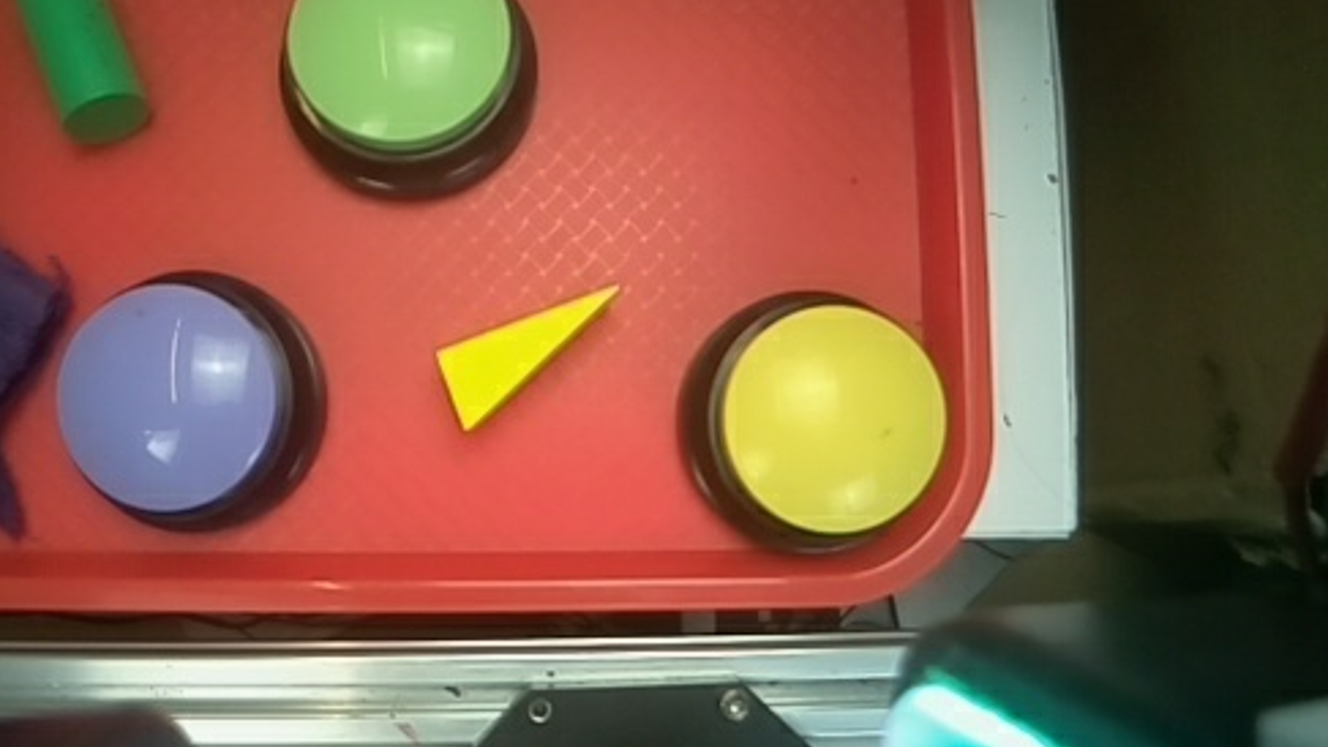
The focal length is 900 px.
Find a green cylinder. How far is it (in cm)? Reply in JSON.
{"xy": [77, 42], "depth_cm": 27.2}
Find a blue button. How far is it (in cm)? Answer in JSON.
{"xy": [184, 396], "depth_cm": 25.6}
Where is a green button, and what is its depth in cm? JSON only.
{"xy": [404, 58], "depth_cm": 26.3}
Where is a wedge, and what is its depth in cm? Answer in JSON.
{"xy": [516, 358], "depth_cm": 26.3}
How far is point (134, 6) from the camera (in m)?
0.30
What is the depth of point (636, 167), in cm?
29.9
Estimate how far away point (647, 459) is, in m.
0.29
